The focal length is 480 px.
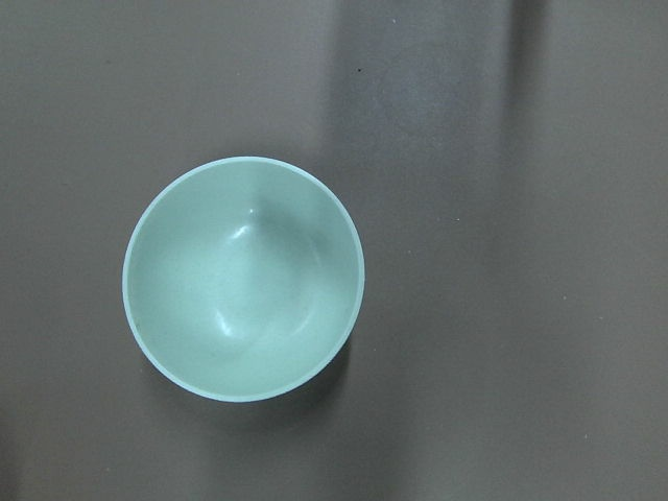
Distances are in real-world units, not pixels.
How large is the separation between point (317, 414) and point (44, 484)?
18.2cm

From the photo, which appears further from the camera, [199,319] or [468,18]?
[468,18]

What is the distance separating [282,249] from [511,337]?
0.156 m

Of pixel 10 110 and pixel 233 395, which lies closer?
pixel 233 395

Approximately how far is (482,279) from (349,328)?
0.103 m

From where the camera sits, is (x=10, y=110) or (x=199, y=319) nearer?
(x=199, y=319)

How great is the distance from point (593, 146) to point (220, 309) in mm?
265

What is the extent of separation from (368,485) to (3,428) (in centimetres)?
24.1

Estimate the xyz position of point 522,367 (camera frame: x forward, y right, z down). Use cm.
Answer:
(29.8, 11.5, 7.4)

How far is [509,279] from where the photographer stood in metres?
0.307

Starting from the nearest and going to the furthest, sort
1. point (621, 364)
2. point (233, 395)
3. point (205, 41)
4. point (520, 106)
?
point (233, 395), point (621, 364), point (520, 106), point (205, 41)

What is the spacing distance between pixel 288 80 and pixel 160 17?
10.9cm

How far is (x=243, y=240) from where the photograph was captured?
318 millimetres

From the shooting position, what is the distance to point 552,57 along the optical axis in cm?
32.6

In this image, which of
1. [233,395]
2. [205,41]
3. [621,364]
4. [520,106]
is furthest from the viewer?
[205,41]

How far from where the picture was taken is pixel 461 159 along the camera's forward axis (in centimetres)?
32.1

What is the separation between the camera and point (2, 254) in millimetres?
333

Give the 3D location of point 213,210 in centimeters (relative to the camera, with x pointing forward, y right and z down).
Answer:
(30.1, -7.6, -2.4)

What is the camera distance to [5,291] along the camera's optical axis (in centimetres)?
32.9

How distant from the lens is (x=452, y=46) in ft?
1.092

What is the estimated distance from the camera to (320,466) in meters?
0.298

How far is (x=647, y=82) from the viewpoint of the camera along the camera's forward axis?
319mm

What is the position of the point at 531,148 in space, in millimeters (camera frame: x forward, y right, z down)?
(318, 129, -66)
